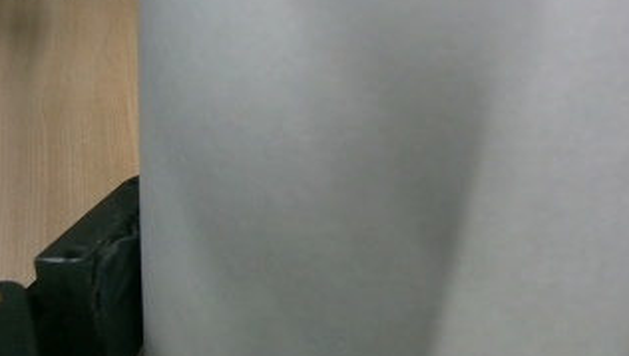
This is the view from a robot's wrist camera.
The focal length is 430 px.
Input: how far away is the point at (x=279, y=88) from the camera in this shot
Use a full sentence.
Output: Along the camera's viewing axis, the point at (x=279, y=88) is 4.8 cm out.
Input: Camera distance of the point at (x=319, y=259)? Use a full sentence.
Output: The camera sees the point at (x=319, y=259) at a depth of 5.2 cm.
Input: How far back from the lens is the point at (x=164, y=295)? Use a full sentence.
Output: Along the camera's viewing axis, the point at (x=164, y=295) is 6.4 cm out.
Input: what depth is the point at (x=166, y=353) at
Use a full sentence.
Output: From the lens, the point at (x=166, y=353) is about 6.6 cm away.
